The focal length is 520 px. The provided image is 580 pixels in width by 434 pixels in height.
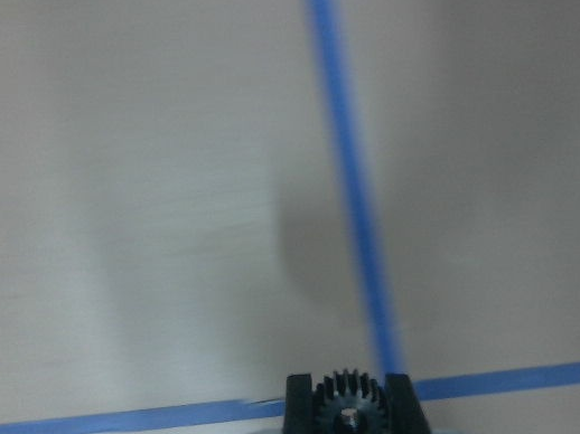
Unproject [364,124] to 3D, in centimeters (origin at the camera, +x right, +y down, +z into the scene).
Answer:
(2.8, -3.5, 19.6)

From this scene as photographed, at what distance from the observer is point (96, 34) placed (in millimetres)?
196

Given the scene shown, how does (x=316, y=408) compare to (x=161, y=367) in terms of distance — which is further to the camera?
(x=161, y=367)

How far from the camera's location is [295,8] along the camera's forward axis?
0.622 feet

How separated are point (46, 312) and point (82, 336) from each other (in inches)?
0.70

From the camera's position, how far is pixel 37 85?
20.2 cm

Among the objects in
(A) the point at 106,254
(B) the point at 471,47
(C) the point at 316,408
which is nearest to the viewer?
(C) the point at 316,408

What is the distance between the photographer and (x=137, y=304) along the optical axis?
0.217 m

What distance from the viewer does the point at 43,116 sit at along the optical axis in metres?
0.204

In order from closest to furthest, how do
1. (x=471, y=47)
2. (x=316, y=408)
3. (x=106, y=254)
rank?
1. (x=316, y=408)
2. (x=471, y=47)
3. (x=106, y=254)

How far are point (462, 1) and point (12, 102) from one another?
17.3 cm

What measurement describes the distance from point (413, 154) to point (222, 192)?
7.5 centimetres

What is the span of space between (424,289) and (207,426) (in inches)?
4.36

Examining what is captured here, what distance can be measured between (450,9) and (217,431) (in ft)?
0.637

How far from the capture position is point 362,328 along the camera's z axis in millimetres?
212

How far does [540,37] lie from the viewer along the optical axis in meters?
0.185

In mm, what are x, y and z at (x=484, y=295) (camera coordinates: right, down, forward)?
(78, 32, 205)

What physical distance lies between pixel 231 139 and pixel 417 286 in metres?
0.094

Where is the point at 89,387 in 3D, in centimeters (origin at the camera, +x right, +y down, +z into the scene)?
(-8.6, 7.4, 22.6)

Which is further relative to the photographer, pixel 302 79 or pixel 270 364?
pixel 270 364

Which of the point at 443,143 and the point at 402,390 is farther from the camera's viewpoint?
the point at 443,143

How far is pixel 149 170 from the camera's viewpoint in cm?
20.5

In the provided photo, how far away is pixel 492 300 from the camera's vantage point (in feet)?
0.674
